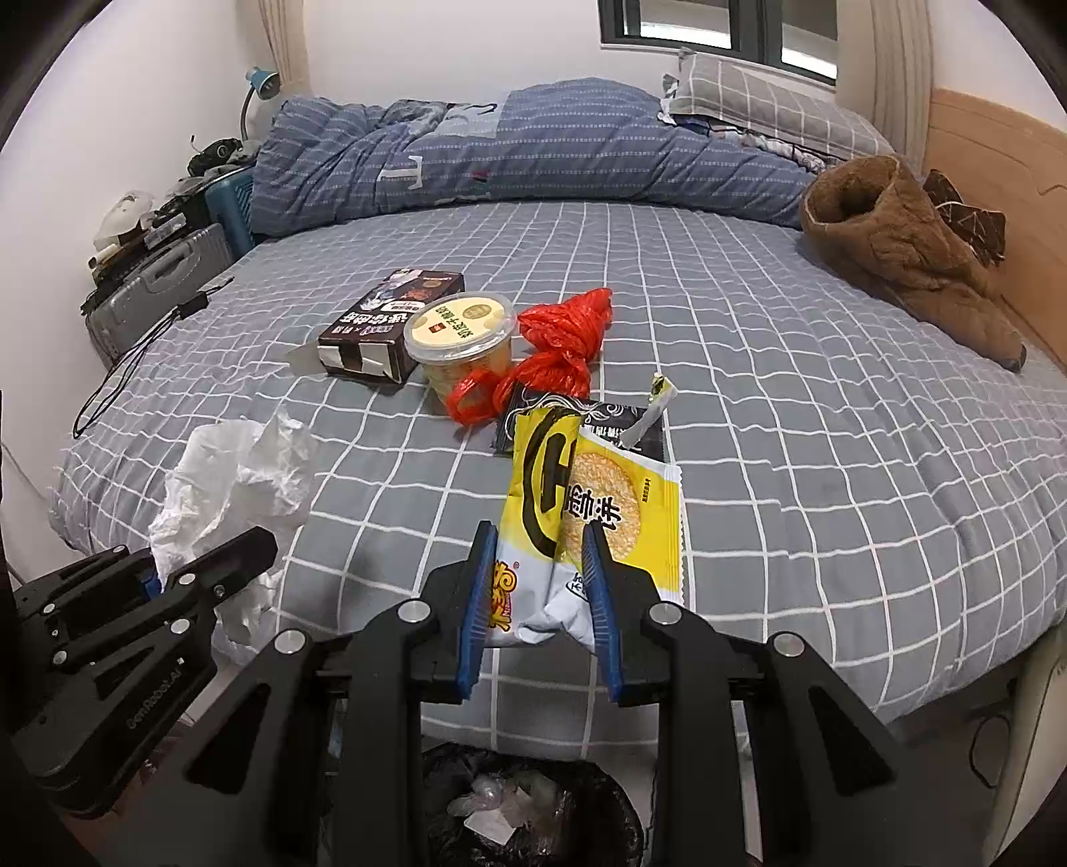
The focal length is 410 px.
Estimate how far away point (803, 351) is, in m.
0.358
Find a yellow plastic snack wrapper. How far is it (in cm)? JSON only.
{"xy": [546, 435], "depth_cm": 11.3}
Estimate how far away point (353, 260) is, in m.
0.645
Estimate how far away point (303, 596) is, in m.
0.208
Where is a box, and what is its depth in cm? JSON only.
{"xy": [365, 341], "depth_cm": 31.9}
